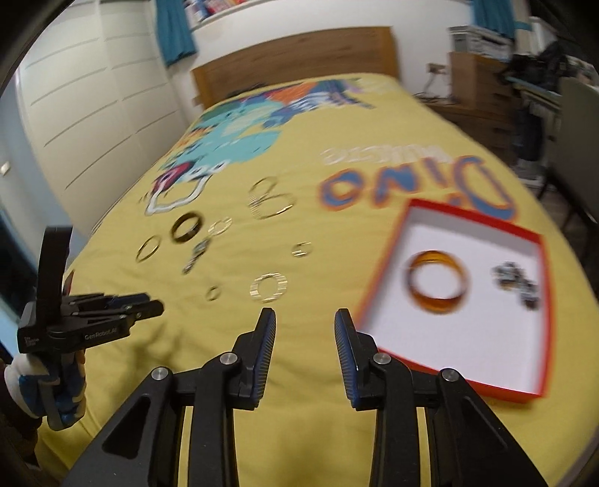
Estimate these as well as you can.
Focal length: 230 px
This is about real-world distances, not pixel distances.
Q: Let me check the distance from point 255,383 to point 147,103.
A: Approximately 200.3 cm.
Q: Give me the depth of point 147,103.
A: Approximately 115.9 cm.
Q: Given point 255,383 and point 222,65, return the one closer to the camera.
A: Point 255,383, I think.
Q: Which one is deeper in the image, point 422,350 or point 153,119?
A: Looks like point 153,119.
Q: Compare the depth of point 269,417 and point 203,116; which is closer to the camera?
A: I'd say point 269,417.
